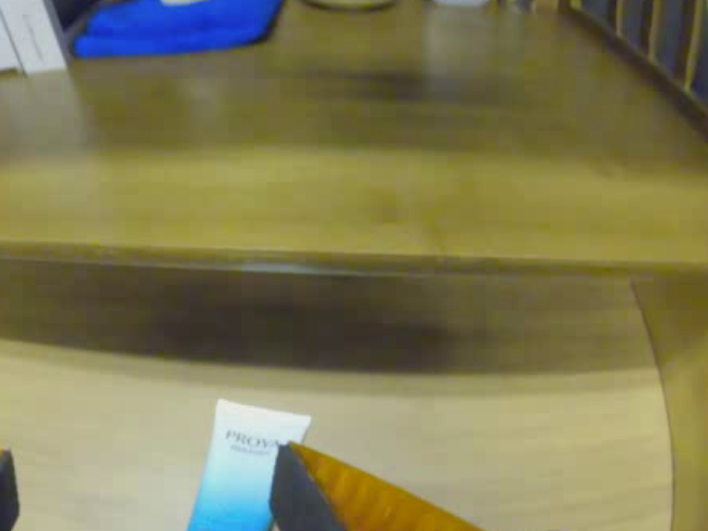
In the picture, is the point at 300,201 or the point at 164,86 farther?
the point at 164,86

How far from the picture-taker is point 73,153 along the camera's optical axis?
225 mm

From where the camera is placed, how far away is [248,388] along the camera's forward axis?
265 millimetres

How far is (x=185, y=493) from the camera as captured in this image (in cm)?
22.4

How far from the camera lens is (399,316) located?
0.306m

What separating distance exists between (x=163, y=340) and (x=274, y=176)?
0.136 metres

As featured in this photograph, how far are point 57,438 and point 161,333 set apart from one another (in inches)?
3.64

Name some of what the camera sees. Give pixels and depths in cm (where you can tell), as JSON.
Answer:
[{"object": "blue cloth", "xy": [184, 18], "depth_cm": 31.8}, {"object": "blue-and-white tube", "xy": [235, 504]}, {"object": "saucer", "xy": [348, 0], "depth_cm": 36.3}]

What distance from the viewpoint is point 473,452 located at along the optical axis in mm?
251

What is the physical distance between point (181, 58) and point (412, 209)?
21.0 centimetres

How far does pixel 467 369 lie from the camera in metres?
0.285

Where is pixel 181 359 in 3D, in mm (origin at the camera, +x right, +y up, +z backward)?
(-94, -61, -272)

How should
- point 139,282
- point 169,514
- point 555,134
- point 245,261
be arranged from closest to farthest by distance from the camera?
point 245,261, point 169,514, point 555,134, point 139,282

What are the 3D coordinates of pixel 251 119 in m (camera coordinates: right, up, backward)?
(-0.048, 0.084, -0.248)

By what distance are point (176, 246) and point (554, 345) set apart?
238 mm

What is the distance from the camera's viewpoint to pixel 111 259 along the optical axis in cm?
18.5

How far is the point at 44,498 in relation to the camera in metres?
0.205

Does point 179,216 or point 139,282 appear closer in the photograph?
point 179,216
